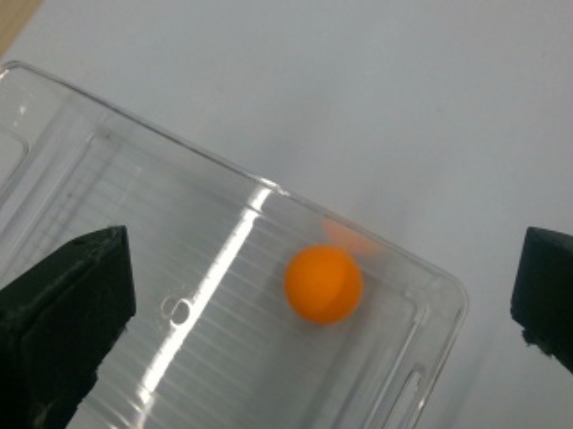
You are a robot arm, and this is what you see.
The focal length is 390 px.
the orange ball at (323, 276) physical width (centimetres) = 3.8
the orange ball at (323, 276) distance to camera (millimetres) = 187
